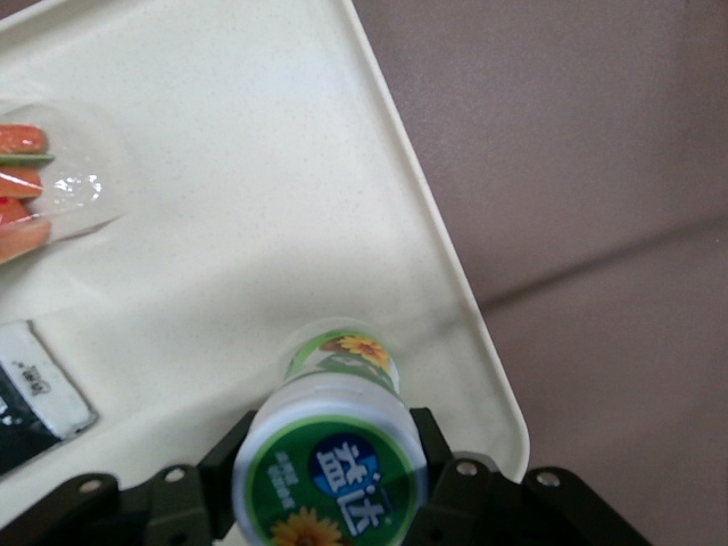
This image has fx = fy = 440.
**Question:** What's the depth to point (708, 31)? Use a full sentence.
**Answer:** Point (708, 31) lies at roughly 7.2 in from the camera.

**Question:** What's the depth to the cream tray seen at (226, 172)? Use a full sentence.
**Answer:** The cream tray seen at (226, 172) lies at roughly 7.3 in from the camera.

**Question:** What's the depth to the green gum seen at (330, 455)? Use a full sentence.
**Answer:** The green gum seen at (330, 455) lies at roughly 4.6 in from the camera.

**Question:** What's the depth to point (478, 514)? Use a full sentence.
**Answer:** Point (478, 514) lies at roughly 3.3 in from the camera.

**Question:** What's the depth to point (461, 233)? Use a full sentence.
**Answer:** Point (461, 233) lies at roughly 7.6 in from the camera.

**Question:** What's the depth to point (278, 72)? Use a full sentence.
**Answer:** Point (278, 72) lies at roughly 7.1 in from the camera.

